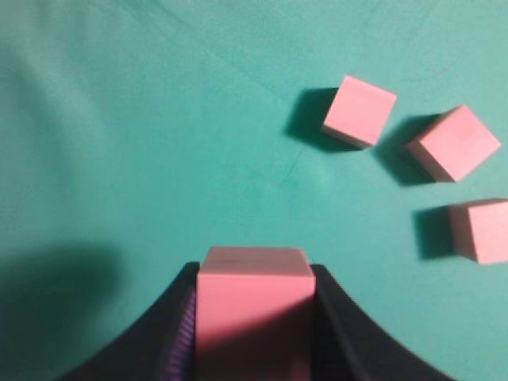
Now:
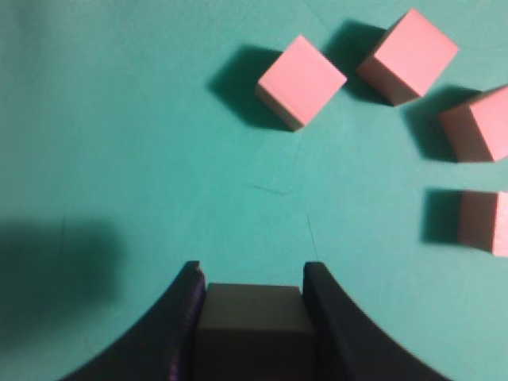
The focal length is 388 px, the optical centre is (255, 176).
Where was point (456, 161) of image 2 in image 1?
[433, 181]
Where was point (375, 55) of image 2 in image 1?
[324, 123]
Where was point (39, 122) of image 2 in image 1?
[90, 241]
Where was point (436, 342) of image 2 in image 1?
[460, 346]
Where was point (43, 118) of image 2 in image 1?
[92, 237]
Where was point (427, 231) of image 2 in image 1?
[423, 248]
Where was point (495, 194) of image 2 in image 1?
[467, 208]
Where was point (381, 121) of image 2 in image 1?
[355, 165]
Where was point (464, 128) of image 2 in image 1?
[425, 156]
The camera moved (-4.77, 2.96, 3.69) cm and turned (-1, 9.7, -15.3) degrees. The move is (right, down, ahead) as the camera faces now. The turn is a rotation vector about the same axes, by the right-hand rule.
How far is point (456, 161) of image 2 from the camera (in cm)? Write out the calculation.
Match in image 1: (433, 181)
Lens distortion: small
Corrected for the turn = (433, 181) rotated by (1, -9.7, 15.3) degrees = (353, 210)
Shift in x = 353 - 456 = -103 px
Pixels from centre = 353 - 255 = 98 px
Depth = (focal length · move right - pixels from centre · move ahead) / shift = (388 · (-4.77) - 98 · 3.69) / (-103) = (-1850.76 - 361.62) / (-103) = -2212.38 / (-103) = 21.5 cm
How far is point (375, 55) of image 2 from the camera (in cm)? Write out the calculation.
Match in image 1: (324, 123)
Lens distortion: small
Corrected for the turn = (324, 123) rotated by (1, -9.7, 15.3) degrees = (271, 128)
Shift in x = 271 - 375 = -104 px
Pixels from centre = 271 - 255 = 16 px
Depth = (focal length · move right - pixels from centre · move ahead) / shift = (388 · (-4.77) - 16 · 3.69) / (-104) = (-1850.76 - 59.04) / (-104) = -1909.8 / (-104) = 18.4 cm
